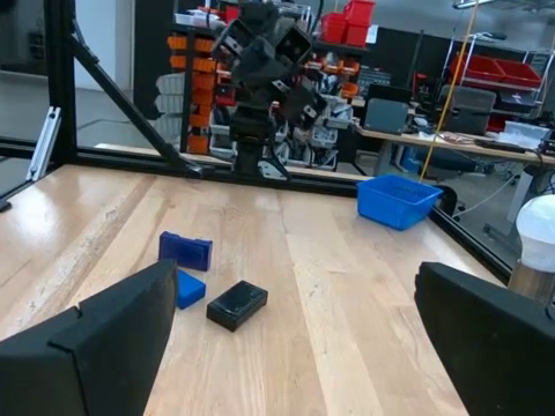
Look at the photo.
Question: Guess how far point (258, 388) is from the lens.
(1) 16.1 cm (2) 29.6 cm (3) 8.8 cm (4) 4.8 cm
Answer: 2

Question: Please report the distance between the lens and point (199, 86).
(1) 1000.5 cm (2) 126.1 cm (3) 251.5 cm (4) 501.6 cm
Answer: 3

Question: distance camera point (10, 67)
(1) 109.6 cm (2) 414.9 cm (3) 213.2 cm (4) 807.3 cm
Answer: 2

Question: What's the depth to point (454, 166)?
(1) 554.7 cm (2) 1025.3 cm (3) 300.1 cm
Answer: 3

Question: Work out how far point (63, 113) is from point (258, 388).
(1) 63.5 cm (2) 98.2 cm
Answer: 1

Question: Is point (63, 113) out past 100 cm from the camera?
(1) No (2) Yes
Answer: 1

